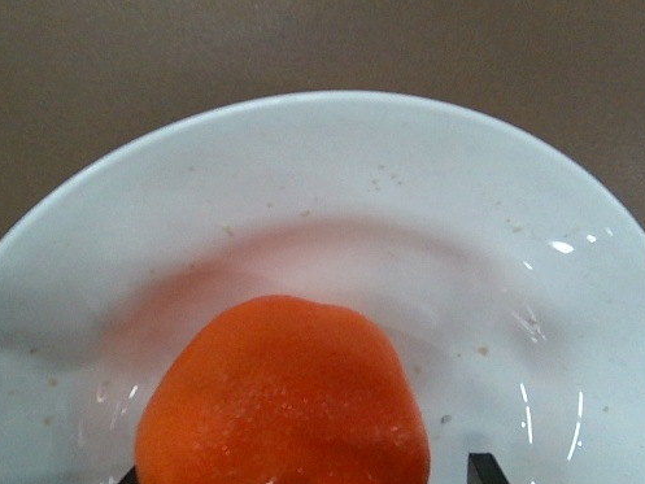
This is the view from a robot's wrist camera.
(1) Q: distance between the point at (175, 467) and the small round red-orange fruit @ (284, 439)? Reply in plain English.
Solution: Around 2.6 centimeters, point to point.
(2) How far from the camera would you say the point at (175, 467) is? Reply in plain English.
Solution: Around 11.1 centimeters.
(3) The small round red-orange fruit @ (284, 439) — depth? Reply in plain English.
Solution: I'd estimate 10.8 centimeters.
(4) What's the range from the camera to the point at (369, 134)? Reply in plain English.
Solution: Looks like 12.8 centimeters.
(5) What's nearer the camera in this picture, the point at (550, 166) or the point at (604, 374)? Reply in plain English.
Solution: Looks like the point at (550, 166).
